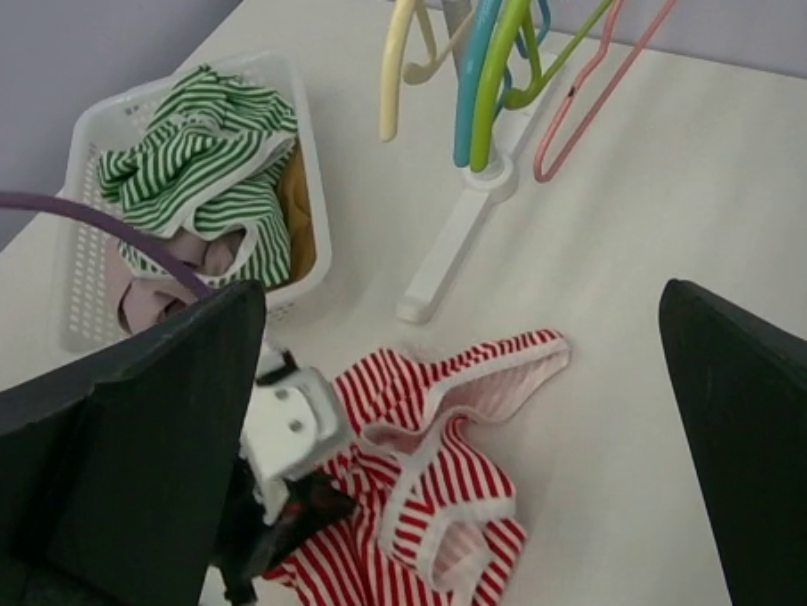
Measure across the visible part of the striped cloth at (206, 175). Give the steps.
True size ≈ 17.8 cm
Edge pixels: (96, 170), (278, 179)
Size in the image = sqrt((278 - 96)^2 + (179 - 170)^2) = 182 px
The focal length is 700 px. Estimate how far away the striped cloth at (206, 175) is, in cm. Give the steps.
Depth = focal length * true size / size in the image = 700 * 17.8 / 182 = 68.5 cm
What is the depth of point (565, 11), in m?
0.858
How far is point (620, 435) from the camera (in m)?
0.574
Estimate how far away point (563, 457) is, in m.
0.572
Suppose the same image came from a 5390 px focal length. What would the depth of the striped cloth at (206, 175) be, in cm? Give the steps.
Depth = focal length * true size / size in the image = 5390 * 17.8 / 182 = 527.2 cm
